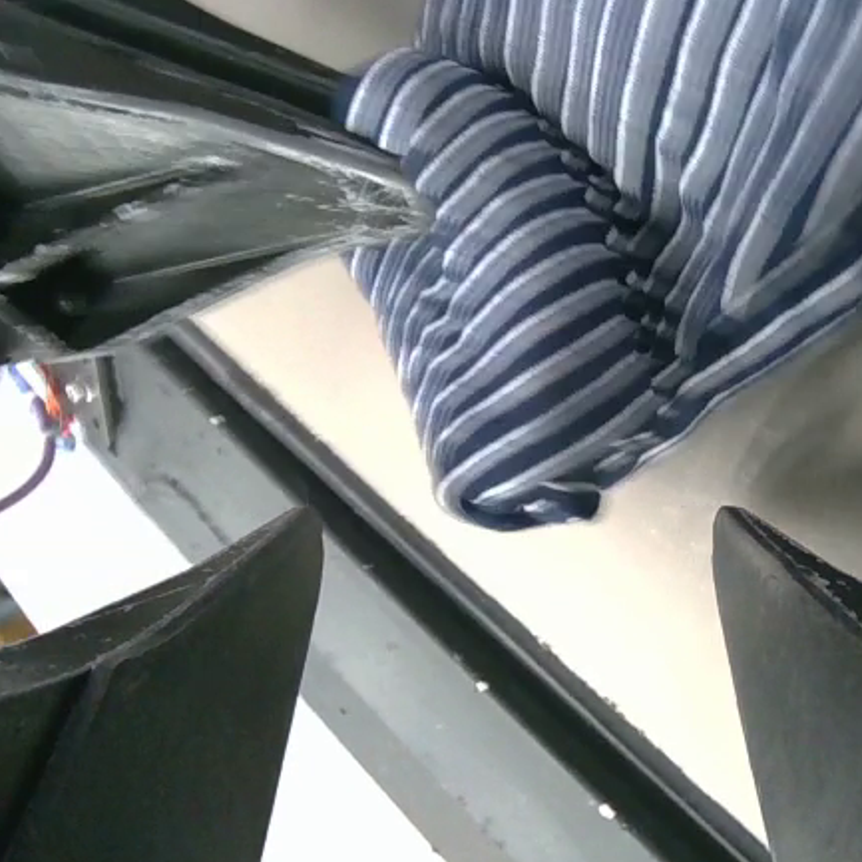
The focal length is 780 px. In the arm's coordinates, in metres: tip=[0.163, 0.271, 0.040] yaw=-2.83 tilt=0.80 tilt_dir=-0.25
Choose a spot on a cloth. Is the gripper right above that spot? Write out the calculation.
Cloth: pixel (677, 142)
Spot straight below the gripper: (615, 457)
Error right in the image ~ 0.021 m
Error up in the image ~ 0.071 m
Image right, in the arm's axes = (cos(yaw), sin(yaw)) = (cos(-2.83), sin(-2.83)) = (-0.952, -0.307)
Image up, in the arm's axes = (-sin(yaw), cos(yaw)) = (0.307, -0.952)
Move = error right * image right + error up * image up = 0.021 * (-0.952, -0.307) + 0.071 * (0.307, -0.952) = (0.002, -0.074) m
Goal = tip + move = (0.163, 0.271) + (0.002, -0.074) = (0.165, 0.197) m
Length of the move = sqrt(0.002**2 + (-0.074)**2) = 0.074 m
Lined up (within 0.02 m)? 0.074 >= 0.02, so no
